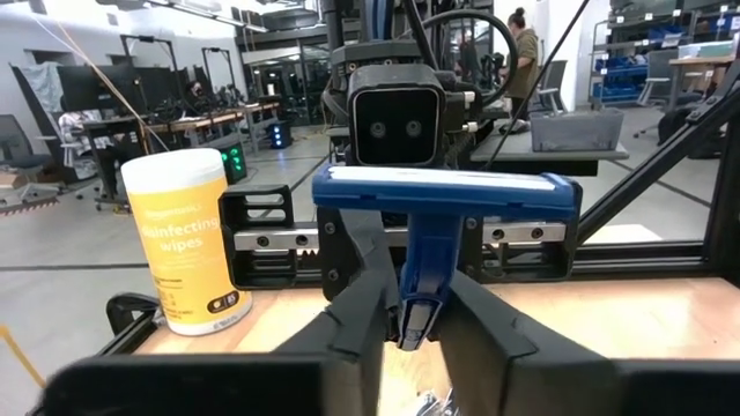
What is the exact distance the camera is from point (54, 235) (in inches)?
139.75

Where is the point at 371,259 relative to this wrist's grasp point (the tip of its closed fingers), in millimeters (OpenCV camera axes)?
(-11, -1, 36)

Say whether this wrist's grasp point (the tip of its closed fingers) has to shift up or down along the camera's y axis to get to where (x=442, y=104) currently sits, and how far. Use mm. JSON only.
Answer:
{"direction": "up", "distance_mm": 72}

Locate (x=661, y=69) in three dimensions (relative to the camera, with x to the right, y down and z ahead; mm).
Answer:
(3332, -1637, 4271)

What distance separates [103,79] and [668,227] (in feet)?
16.329

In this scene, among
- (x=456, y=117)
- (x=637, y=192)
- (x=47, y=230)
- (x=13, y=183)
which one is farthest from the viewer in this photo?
(x=13, y=183)

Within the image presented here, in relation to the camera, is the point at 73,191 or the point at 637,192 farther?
the point at 73,191

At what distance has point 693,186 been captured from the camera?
9.982 feet

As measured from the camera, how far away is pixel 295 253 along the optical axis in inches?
8.04

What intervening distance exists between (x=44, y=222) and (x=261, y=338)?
4.859m

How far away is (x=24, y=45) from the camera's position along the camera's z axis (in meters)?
4.528

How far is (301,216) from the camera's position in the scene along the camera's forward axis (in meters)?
3.270

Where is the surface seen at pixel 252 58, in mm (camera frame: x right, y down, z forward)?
(-1736, -2214, 5376)

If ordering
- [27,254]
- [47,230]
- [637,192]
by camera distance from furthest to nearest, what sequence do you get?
[47,230]
[27,254]
[637,192]

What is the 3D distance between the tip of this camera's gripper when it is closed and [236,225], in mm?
123

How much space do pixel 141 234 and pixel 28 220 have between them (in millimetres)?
5101

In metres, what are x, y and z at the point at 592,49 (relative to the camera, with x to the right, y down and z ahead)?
(2.998, -2.222, 5.064)

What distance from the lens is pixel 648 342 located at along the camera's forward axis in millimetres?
375

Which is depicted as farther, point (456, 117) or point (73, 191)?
point (73, 191)

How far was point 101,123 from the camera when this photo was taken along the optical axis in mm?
3767

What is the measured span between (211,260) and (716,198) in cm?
61.3

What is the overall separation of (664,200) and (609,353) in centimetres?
319.0

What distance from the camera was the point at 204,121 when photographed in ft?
14.686

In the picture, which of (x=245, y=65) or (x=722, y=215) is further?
(x=245, y=65)

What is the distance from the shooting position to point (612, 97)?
5094 mm

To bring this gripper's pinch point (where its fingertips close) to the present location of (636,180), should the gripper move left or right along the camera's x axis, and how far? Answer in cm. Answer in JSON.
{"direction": "right", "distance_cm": 30.6}

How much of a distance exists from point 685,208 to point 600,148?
250.6cm
